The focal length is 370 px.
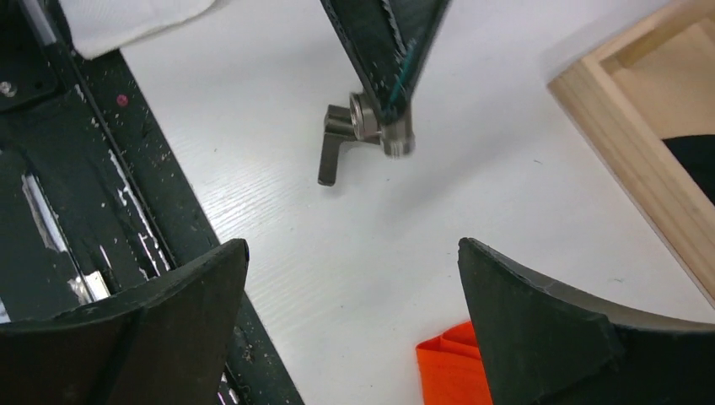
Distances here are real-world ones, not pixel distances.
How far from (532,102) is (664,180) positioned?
140 mm

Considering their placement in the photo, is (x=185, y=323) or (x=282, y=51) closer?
(x=185, y=323)

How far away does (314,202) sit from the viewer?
0.329m

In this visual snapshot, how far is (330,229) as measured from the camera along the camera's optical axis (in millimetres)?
325

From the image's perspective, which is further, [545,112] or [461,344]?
[545,112]

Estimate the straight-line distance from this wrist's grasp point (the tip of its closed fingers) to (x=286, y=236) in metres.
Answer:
0.180

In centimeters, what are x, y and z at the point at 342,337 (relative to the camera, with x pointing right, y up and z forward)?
(-1.1, -11.2, 30.7)

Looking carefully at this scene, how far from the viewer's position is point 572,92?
36.5cm

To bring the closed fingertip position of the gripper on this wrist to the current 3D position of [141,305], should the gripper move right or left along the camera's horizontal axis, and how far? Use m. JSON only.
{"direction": "left", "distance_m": 0.046}

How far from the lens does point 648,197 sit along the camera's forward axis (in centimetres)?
35.5

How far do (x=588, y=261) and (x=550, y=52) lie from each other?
8.96 inches

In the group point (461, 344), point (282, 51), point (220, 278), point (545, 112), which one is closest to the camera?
point (220, 278)

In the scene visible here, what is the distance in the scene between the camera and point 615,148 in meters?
0.358

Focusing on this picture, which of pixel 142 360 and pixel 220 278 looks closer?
pixel 142 360

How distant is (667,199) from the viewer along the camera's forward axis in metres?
0.341

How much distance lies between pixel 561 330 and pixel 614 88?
1.162 feet

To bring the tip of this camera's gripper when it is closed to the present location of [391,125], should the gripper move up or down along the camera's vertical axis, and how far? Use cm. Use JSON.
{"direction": "up", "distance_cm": 6.0}

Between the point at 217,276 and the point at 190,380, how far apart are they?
1.20 inches

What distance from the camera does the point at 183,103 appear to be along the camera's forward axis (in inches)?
13.07

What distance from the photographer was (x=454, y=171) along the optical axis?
353 mm

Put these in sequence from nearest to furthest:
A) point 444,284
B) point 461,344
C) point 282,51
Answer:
1. point 461,344
2. point 444,284
3. point 282,51

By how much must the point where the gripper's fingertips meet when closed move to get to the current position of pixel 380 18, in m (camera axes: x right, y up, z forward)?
(0.013, 0.102, 0.017)

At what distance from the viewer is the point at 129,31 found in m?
0.335

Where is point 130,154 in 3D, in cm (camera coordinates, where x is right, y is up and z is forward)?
(-19.9, 4.3, 32.0)

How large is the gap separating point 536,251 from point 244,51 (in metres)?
0.340

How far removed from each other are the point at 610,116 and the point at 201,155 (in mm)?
383

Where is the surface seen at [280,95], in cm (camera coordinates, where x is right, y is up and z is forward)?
(-7.2, 10.3, 34.6)
